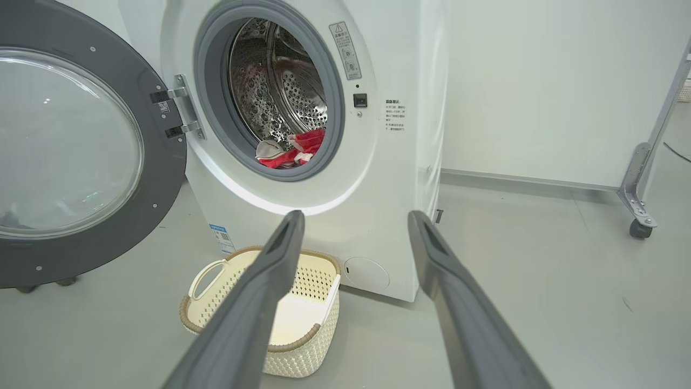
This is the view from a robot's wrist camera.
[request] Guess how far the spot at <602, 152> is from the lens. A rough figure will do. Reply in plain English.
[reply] The spot at <602, 152> sits about 77 cm away.
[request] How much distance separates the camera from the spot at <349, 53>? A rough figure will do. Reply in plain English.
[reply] I'd estimate 38 cm.
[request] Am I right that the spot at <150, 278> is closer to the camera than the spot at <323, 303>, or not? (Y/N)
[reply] N.
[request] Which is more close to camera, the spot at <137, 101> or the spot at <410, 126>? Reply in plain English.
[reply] Looks like the spot at <410, 126>.
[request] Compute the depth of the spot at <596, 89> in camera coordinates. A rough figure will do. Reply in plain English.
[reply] 70 cm, roughly.
